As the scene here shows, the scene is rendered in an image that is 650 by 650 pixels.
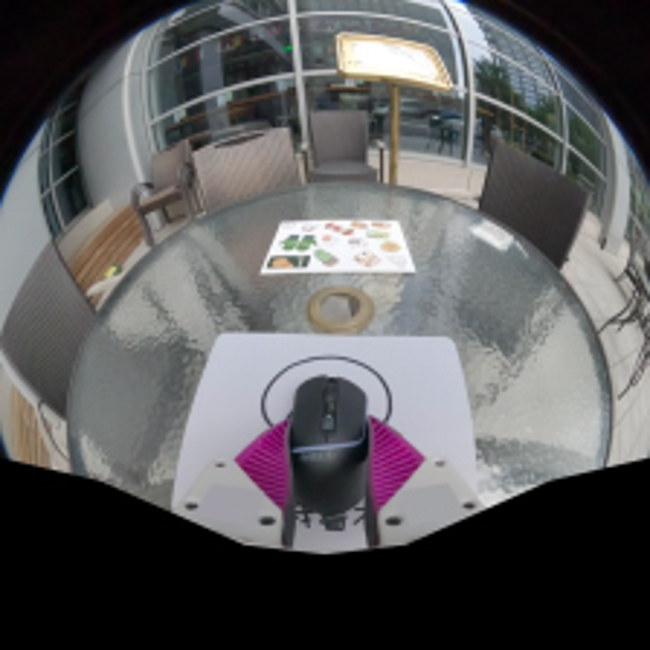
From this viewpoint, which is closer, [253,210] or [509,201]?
[253,210]

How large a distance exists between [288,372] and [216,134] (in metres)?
3.142

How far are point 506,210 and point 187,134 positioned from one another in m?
3.306

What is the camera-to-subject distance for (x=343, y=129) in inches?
69.01

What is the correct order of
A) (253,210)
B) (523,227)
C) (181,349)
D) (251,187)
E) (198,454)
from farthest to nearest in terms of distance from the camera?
(251,187) > (523,227) > (253,210) > (181,349) > (198,454)

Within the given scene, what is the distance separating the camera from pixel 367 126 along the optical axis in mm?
1731

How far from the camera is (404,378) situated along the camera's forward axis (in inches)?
9.03

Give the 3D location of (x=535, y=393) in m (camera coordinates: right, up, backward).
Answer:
(0.232, -0.076, -0.198)

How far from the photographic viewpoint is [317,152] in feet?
6.266

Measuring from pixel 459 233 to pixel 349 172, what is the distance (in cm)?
162.0

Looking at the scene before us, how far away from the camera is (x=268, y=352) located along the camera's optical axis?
26.0cm

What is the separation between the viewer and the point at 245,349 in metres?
0.264

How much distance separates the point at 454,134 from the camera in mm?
1966

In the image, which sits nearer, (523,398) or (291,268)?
(523,398)

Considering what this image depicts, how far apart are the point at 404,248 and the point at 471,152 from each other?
2789 mm

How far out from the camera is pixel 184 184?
1.746 m

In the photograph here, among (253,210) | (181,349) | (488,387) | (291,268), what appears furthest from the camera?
(253,210)

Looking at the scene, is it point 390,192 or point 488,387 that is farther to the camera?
point 390,192

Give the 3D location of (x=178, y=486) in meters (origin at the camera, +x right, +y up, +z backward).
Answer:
(-0.135, -0.149, -0.165)

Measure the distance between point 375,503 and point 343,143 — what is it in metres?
2.458

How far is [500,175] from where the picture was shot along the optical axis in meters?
0.733

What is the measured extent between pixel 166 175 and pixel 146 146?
0.582 m

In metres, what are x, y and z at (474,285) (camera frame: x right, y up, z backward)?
(0.208, 0.054, -0.309)
